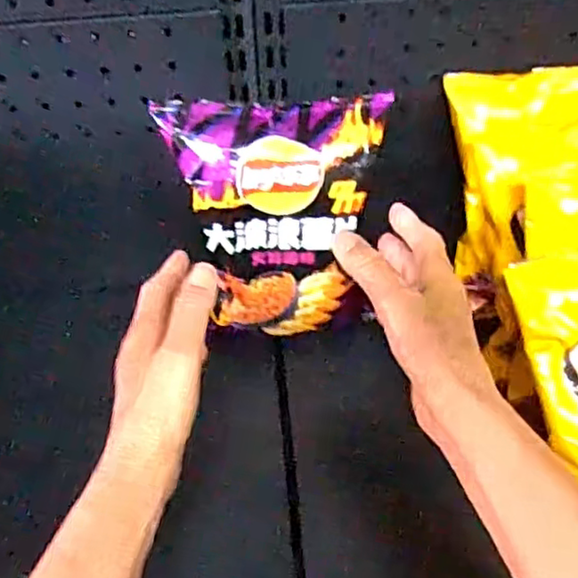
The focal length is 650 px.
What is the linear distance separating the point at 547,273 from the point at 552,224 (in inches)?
1.43

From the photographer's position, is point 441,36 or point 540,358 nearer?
point 540,358

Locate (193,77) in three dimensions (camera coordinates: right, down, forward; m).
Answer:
(-0.072, -0.159, 0.498)

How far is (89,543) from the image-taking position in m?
0.310

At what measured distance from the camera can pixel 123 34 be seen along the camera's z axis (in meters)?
0.475

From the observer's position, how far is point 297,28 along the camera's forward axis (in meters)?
0.484

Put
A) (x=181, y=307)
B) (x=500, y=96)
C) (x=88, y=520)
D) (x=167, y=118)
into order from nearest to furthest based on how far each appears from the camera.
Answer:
(x=88, y=520), (x=181, y=307), (x=167, y=118), (x=500, y=96)

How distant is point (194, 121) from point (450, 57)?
19.9 cm

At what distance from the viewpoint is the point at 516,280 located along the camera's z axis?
396 mm

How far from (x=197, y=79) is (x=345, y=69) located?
11.3cm

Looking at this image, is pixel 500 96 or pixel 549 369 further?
pixel 500 96

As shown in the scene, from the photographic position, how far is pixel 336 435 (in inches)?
20.82

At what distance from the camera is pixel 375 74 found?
509 mm

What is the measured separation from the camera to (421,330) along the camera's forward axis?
35.8 centimetres

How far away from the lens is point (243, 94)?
512mm

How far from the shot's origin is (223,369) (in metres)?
0.545

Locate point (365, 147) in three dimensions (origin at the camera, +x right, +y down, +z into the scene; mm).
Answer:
(55, -101, 475)

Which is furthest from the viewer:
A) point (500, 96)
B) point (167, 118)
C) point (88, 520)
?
point (500, 96)

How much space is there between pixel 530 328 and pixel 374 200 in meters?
0.196

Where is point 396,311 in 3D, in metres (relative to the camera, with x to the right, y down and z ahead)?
(0.061, 0.013, 0.368)

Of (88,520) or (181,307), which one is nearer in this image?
(88,520)

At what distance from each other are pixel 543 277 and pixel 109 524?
281mm
